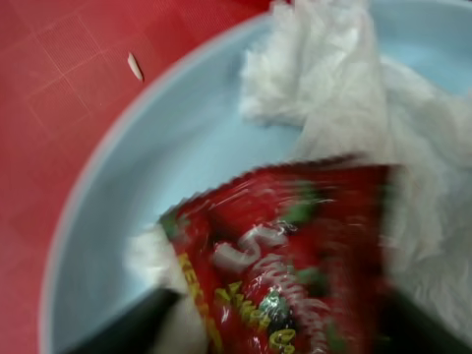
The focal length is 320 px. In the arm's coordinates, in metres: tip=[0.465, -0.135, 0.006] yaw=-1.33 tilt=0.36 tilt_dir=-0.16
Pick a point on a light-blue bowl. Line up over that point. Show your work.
Light-blue bowl: pixel (179, 144)
Going straight down, the gripper lands at: (276, 291)
Gap right in the picture ≈ -0.029 m
Gap up in the picture ≈ 0.043 m
Picture right, in the arm's axes = (cos(yaw), sin(yaw)) = (cos(-1.33), sin(-1.33)) = (0.238, -0.971)
Picture up, in the arm's axes = (-sin(yaw), cos(yaw)) = (0.971, 0.238)
Move = gap right * picture right + gap up * picture up = -0.029 * (0.238, -0.971) + 0.043 * (0.971, 0.238) = (0.035, 0.038) m
New position = tip + move = (0.465, -0.135) + (0.035, 0.038) = (0.500, -0.097) m
Length of the move = sqrt(0.035^2 + 0.038^2) = 0.052 m
Lined up before the move (within 0.02 m)? 0.052 >= 0.02, so no
